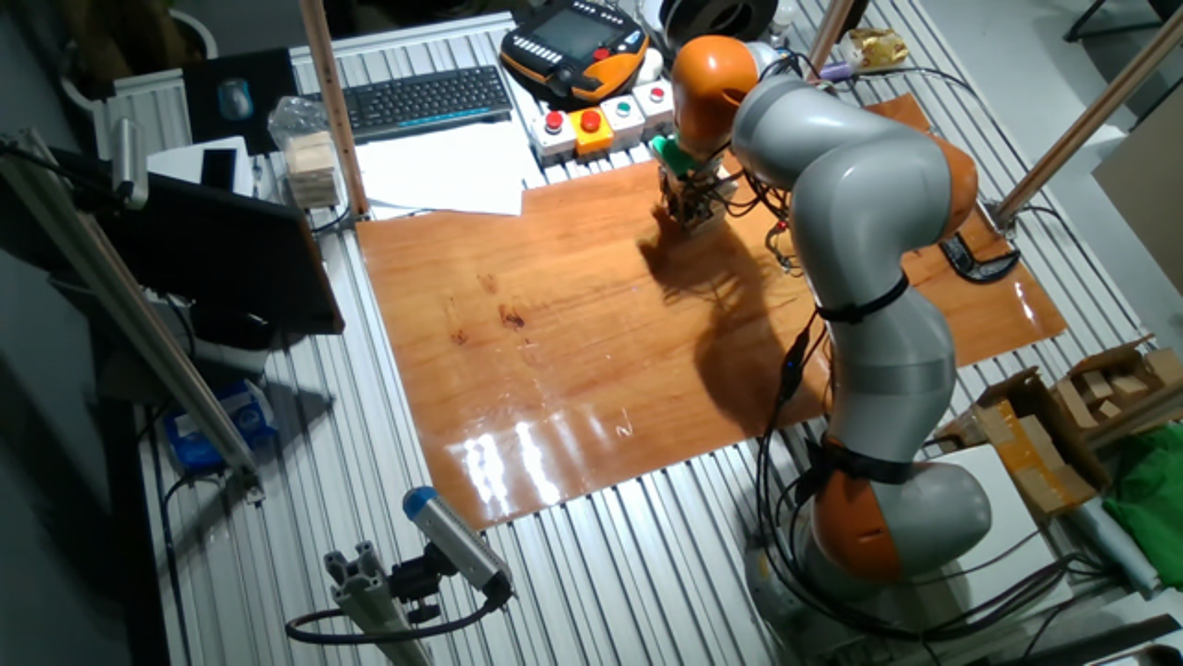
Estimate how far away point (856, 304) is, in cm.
92.2
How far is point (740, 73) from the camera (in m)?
1.19
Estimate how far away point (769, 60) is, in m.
1.23
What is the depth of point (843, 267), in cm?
90.5
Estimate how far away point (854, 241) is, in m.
0.89
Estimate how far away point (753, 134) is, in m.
1.07
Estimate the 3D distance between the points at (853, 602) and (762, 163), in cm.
59.8
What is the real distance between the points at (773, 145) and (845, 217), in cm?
19.7
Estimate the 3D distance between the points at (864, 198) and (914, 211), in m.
0.06
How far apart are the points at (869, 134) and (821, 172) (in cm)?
13.0
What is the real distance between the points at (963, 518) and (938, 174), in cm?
39.8
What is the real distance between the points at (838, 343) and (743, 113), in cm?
33.0
